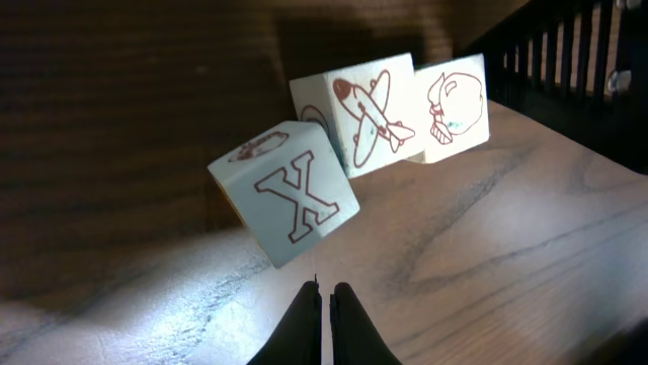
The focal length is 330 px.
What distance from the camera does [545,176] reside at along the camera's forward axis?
191 millimetres

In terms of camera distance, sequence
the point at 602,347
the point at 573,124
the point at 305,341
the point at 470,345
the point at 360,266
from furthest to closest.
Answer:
1. the point at 602,347
2. the point at 470,345
3. the point at 360,266
4. the point at 573,124
5. the point at 305,341

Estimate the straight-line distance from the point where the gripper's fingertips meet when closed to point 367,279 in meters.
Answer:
0.05

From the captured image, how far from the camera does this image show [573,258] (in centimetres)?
22.2

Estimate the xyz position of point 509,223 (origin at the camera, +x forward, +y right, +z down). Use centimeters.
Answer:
(18.4, 10.3, 2.3)

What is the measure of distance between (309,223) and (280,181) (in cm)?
1.4

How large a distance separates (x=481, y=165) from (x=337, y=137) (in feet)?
0.34

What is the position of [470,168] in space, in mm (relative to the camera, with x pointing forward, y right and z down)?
(162, 71, -7)

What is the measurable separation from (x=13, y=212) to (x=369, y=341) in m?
0.10

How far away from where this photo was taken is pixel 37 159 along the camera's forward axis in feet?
0.28

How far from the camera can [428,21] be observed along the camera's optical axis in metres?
0.13

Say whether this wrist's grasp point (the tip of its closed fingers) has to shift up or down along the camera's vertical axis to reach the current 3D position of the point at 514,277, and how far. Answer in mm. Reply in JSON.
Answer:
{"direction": "down", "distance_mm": 22}

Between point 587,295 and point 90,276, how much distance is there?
0.31 metres

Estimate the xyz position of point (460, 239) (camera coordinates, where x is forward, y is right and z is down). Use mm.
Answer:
(168, 68, 29)

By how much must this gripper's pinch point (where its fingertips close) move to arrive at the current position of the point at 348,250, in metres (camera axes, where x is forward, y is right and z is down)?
(0.043, 0.010, -0.005)

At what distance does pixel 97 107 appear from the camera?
91mm

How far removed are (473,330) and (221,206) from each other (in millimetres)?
160

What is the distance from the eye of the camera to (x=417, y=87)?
10.0 cm

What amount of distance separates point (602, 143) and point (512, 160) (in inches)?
3.43

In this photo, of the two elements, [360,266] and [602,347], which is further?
[602,347]

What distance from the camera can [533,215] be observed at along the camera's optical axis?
0.19 metres

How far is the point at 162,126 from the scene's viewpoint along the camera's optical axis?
0.10 metres

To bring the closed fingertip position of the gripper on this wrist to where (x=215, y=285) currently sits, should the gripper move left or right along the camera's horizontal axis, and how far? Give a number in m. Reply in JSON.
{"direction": "left", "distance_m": 0.038}

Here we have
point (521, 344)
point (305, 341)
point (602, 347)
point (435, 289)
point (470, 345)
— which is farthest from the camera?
point (602, 347)

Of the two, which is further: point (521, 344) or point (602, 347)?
point (602, 347)

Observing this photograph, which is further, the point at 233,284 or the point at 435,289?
the point at 435,289

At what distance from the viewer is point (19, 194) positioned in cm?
8.6
